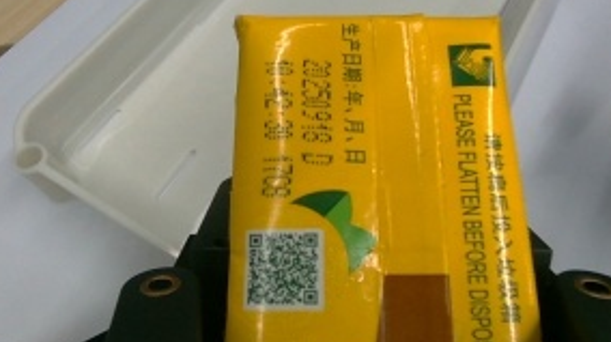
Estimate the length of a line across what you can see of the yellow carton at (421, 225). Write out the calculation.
Real span ~ 4.7 cm
Opposite edges: (231, 225), (526, 225)
Span in the image = 526 - 231 = 295 px
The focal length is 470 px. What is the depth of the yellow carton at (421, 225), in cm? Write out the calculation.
Depth = focal length * real span / span in the image = 470 * 4.7 / 295 = 7.5 cm
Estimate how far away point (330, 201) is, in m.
0.074
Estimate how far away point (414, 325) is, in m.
0.069
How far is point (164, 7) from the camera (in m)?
0.294
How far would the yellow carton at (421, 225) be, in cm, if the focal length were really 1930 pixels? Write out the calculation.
Depth = focal length * real span / span in the image = 1930 * 4.7 / 295 = 30.7 cm
